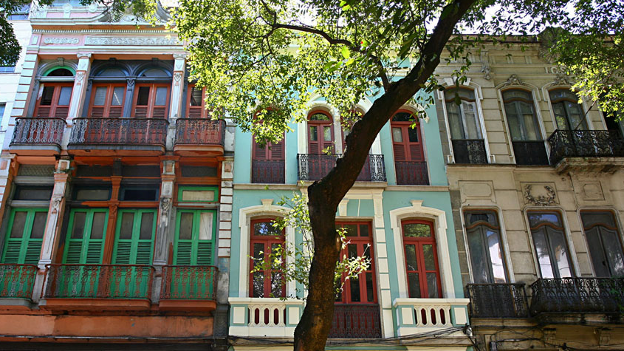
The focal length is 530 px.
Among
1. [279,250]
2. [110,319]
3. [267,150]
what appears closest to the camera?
[279,250]

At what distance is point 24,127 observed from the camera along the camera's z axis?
1323cm

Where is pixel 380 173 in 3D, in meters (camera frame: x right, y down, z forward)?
(1.74, -0.06, 13.34)

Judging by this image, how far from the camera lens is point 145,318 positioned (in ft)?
38.0

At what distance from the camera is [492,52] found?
1532 centimetres

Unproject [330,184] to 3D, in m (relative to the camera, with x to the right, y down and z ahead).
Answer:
(0.23, 0.11, 6.61)

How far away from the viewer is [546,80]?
15.0 m

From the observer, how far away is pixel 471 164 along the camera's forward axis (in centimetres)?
1361

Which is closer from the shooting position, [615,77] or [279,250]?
[279,250]

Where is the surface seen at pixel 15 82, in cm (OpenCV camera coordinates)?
(-819, -257, 1488)

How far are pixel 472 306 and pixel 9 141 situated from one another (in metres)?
12.0

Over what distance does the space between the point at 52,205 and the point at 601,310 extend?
1274 centimetres

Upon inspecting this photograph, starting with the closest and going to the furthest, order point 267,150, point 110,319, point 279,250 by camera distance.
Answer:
point 279,250 → point 110,319 → point 267,150

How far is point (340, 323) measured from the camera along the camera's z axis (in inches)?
464

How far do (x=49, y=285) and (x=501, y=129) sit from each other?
38.5 ft

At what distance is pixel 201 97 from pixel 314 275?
30.5 ft

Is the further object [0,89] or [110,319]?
[0,89]

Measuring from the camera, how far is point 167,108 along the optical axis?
14391mm

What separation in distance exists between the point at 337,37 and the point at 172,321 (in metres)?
7.01

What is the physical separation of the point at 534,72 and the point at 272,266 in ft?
33.5

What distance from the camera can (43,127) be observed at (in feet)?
43.5

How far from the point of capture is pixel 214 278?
11905 millimetres

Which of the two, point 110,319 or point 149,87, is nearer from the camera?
point 110,319
